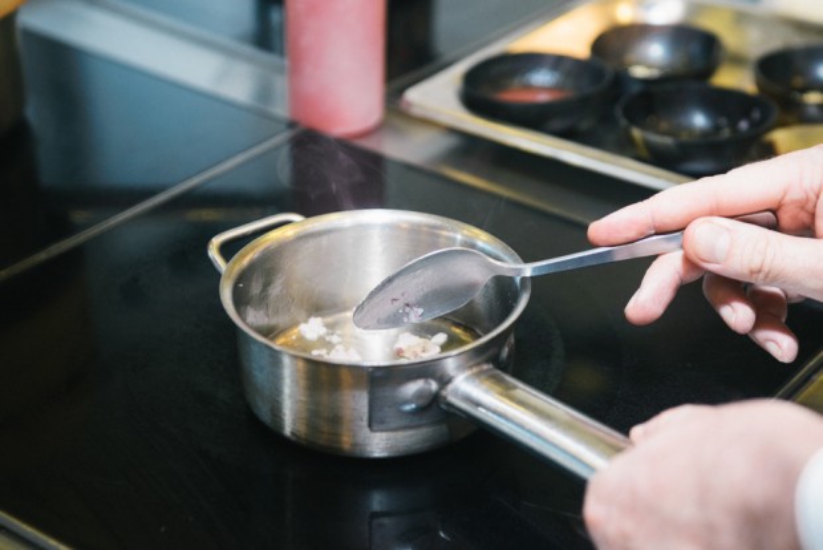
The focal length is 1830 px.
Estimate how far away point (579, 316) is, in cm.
95.3
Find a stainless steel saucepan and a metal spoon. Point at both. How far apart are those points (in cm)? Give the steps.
Stainless steel saucepan: at (372, 362), depth ≈ 81.9 cm
Metal spoon: at (471, 274), depth ≈ 88.7 cm
Difference across the image ≈ 6.1 cm
Depth difference = 88.7 - 81.9 = 6.8 cm
Distance = √(difference across the image² + depth difference²) = √(6.1² + 6.8²) = 9.1 cm
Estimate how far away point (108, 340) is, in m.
0.93
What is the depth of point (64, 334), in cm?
93.1
